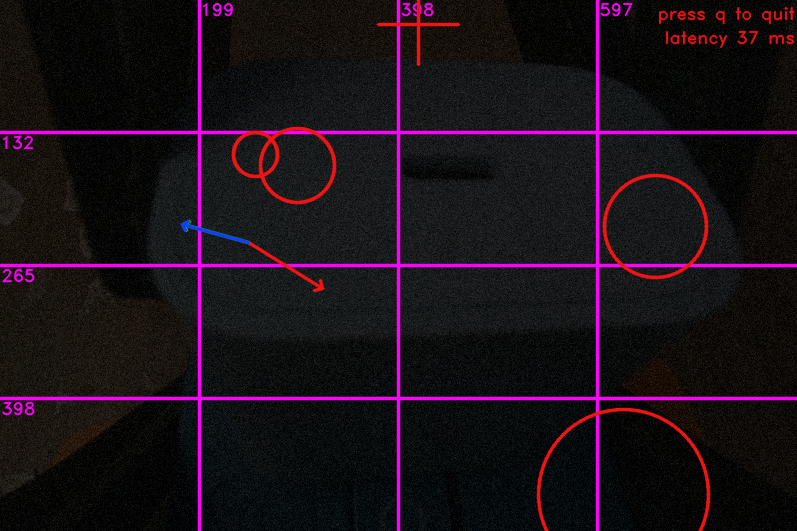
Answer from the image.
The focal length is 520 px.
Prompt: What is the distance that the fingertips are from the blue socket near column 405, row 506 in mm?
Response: 33

